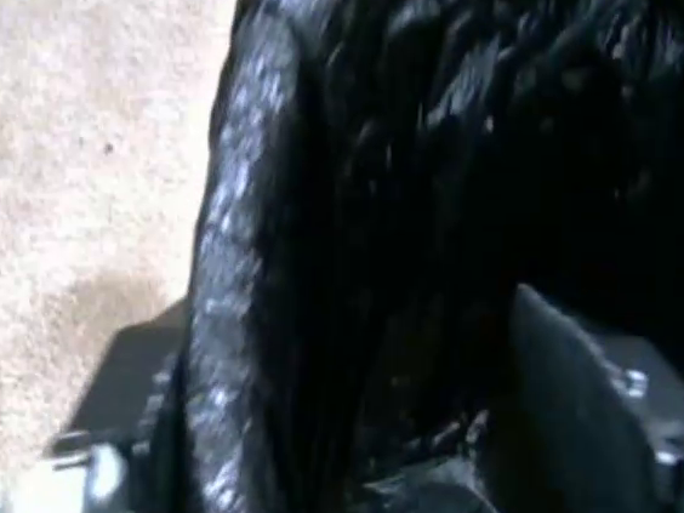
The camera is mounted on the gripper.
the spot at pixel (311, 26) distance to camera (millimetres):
135
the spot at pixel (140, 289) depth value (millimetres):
395
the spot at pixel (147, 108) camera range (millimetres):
458
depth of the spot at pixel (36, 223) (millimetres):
409
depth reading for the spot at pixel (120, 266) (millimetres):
401
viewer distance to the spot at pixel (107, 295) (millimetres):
392
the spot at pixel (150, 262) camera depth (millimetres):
405
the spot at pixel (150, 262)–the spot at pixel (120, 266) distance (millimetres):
20
